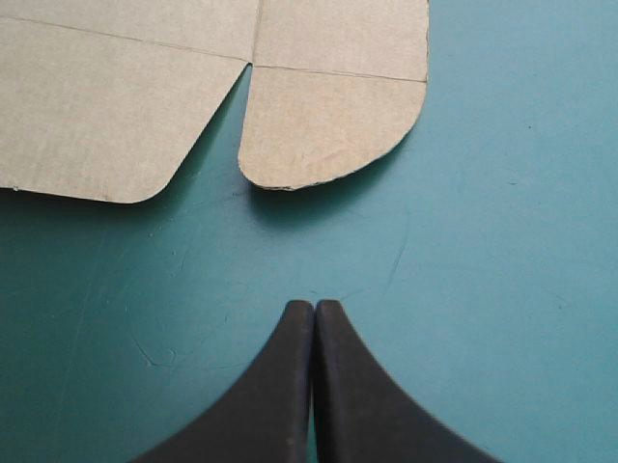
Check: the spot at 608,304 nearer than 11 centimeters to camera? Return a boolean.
False

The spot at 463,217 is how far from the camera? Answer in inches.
Somewhere near 9.0 inches.

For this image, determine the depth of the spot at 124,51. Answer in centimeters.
The camera is 25.6 centimeters from the spot at 124,51.

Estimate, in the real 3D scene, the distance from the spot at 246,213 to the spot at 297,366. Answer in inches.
Best guess: 5.9 inches.

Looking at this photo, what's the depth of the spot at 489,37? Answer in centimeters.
The camera is 26.3 centimeters from the spot at 489,37.

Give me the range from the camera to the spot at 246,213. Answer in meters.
It's roughly 0.230 meters from the lens.

